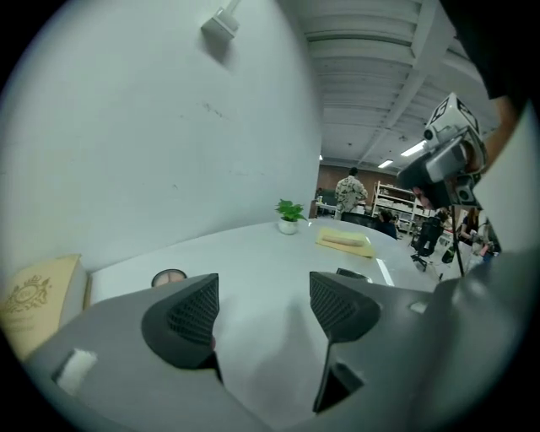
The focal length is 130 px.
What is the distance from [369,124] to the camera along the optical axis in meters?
2.040

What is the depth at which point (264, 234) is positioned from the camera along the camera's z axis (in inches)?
14.40

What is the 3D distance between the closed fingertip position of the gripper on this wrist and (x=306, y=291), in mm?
104

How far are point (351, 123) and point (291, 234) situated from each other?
3.418 meters

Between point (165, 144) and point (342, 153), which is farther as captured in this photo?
point (342, 153)

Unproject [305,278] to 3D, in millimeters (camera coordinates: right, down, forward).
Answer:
(66, 111, 203)

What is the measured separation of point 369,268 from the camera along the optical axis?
0.743 ft

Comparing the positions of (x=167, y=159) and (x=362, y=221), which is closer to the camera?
(x=167, y=159)

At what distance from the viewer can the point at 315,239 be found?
1.210 ft

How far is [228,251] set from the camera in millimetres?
257

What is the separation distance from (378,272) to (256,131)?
54.1 cm

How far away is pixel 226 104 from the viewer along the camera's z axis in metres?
0.269

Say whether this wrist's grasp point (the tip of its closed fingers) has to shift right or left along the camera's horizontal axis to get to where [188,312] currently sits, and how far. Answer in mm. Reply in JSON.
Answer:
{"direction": "left", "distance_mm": 46}

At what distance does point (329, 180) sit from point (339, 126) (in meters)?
2.589

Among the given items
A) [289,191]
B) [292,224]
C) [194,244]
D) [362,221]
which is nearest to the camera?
[194,244]

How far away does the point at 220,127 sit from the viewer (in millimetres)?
279

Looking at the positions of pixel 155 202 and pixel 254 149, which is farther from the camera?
pixel 254 149

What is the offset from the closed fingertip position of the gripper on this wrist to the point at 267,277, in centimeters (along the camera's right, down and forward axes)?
(-0.6, 5.1, 8.7)

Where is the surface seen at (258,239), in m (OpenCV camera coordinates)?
(-0.022, 0.066, 0.332)

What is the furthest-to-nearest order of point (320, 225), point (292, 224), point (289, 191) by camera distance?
point (289, 191)
point (320, 225)
point (292, 224)

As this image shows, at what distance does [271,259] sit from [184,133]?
1.031ft

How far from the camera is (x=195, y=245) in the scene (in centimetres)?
25.3

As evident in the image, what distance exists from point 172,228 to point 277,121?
0.584 meters

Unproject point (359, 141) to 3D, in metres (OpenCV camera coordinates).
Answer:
(2.687, -2.131, 2.937)

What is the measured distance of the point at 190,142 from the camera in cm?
22.5

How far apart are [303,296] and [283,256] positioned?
0.348 ft

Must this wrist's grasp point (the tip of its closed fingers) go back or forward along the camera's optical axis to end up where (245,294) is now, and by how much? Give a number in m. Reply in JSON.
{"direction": "forward", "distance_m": 0.049}
